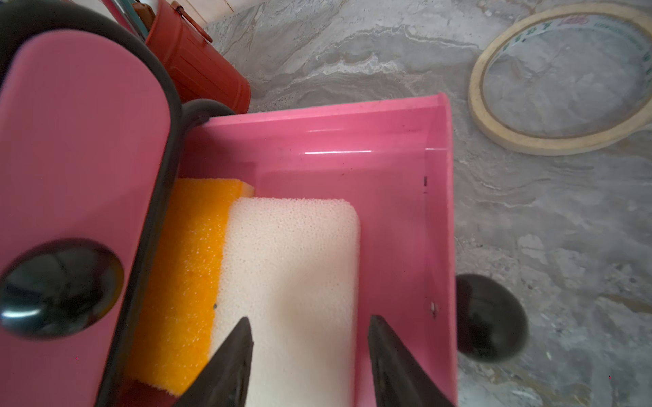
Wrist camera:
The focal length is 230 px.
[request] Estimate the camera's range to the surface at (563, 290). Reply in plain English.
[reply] It's about 12.8 centimetres away.
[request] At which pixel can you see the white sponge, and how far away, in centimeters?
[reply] (289, 267), 10.8 centimetres
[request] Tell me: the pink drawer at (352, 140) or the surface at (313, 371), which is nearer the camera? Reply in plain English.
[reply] The surface at (313, 371), I think.
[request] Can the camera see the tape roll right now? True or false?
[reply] true
